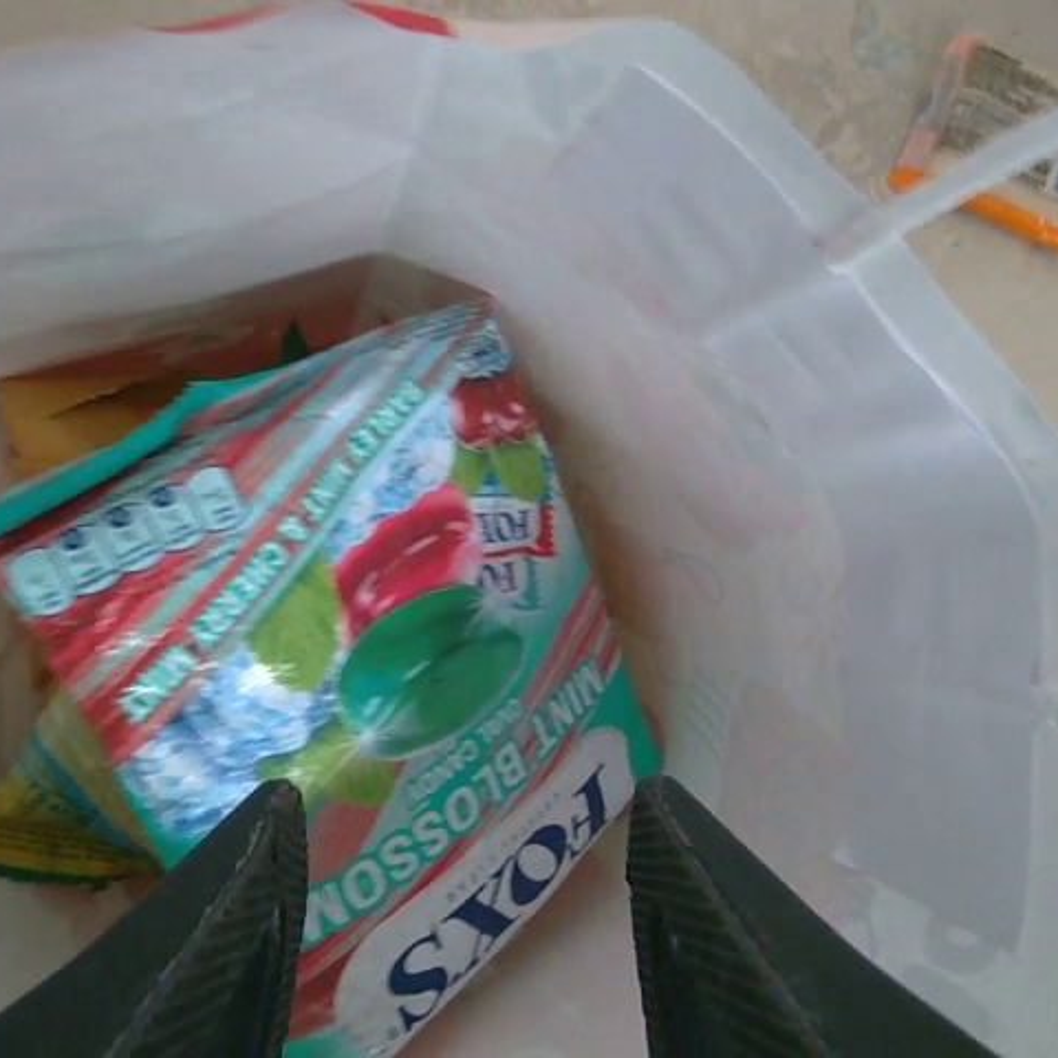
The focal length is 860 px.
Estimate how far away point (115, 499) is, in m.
0.161
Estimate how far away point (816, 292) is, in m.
0.121
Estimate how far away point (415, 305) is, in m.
0.245
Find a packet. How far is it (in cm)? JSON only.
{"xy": [320, 583], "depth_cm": 17.4}
